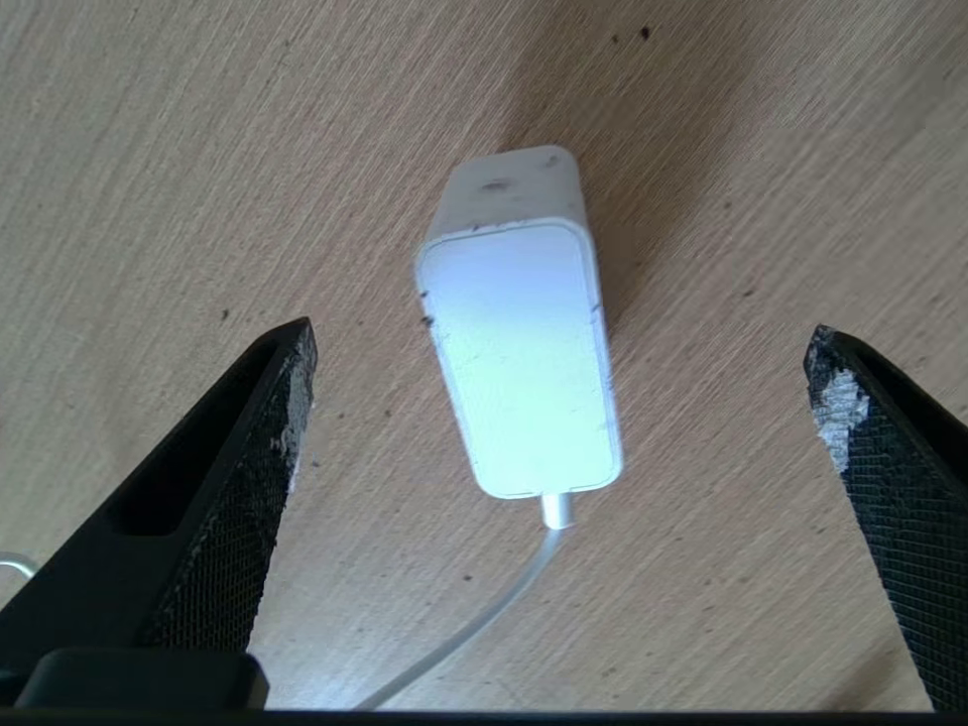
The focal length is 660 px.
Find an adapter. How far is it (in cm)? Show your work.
Pixel: (518, 334)
Opposite edges: (438, 360), (604, 326)
Apparent size = sqrt((604 - 438)^2 + (360 - 326)^2) = 169 px
Physical size: about 2.9 cm
Distance = focal length * physical size / apparent size = 660 * 2.9 / 169 = 11.3 cm
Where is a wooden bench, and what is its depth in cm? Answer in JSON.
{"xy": [870, 150], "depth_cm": 15.1}
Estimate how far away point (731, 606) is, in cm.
19.0
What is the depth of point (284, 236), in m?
0.17
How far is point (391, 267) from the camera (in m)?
0.17
